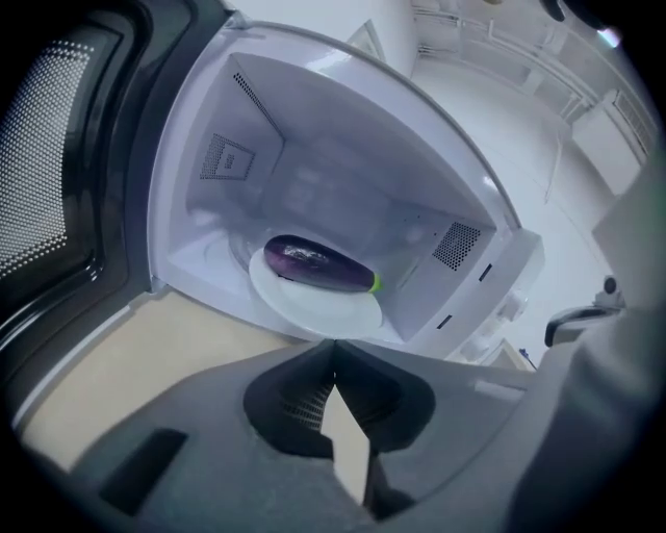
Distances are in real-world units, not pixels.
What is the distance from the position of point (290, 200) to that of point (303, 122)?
0.602 feet

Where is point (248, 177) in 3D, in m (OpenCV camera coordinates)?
(-0.162, -0.163, 0.256)

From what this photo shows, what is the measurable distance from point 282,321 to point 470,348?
0.798 ft

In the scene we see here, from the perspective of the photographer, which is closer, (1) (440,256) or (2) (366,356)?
(2) (366,356)

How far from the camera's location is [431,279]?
0.184m

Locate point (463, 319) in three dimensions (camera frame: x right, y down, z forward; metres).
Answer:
(0.162, 0.070, 0.157)

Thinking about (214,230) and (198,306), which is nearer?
(198,306)

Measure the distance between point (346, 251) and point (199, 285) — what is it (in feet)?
1.024

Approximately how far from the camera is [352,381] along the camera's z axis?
0.084 meters

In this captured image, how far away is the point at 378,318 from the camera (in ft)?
0.500

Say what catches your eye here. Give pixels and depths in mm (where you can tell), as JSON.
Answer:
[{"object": "door", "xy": [57, 157]}, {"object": "eggplant", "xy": [316, 263], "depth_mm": 145}, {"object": "microwave", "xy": [312, 157], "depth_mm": 290}, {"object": "white plate", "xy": [298, 311], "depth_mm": 134}]

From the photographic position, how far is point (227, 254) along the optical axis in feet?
0.522

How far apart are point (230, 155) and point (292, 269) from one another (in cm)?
19.0

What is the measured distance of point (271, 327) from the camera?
5.67 inches

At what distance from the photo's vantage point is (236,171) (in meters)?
0.211

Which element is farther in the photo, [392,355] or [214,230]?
[214,230]

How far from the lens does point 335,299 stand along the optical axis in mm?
155

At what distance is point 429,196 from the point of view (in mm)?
189
